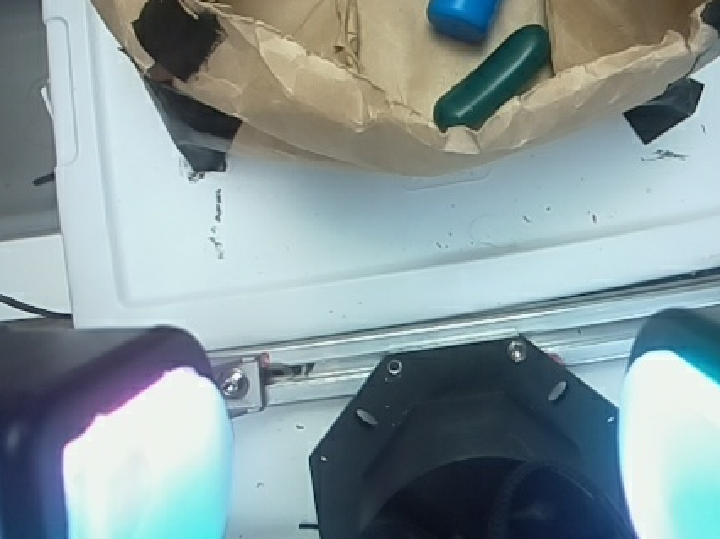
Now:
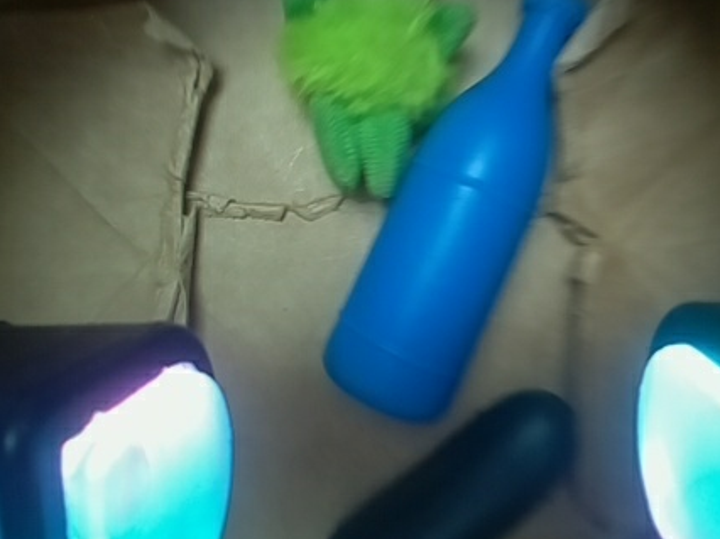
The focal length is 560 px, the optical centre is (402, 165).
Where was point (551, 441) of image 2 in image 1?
[539, 43]
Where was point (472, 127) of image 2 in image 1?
out of view
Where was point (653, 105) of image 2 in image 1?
out of view
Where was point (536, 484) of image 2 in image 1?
[534, 63]
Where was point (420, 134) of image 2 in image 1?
out of view
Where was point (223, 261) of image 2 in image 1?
out of view
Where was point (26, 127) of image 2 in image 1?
out of view
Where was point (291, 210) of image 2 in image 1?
out of view
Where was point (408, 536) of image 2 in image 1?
[476, 91]
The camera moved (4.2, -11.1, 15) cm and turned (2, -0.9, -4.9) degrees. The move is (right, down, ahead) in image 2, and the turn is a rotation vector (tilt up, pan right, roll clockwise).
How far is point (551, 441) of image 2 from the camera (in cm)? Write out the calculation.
In image 1: (539, 43)
Lens distortion: too large to triangulate
Depth ~ 13.0 cm
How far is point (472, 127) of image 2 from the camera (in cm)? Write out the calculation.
In image 1: out of view, so can't triangulate
Depth ~ 13.3 cm
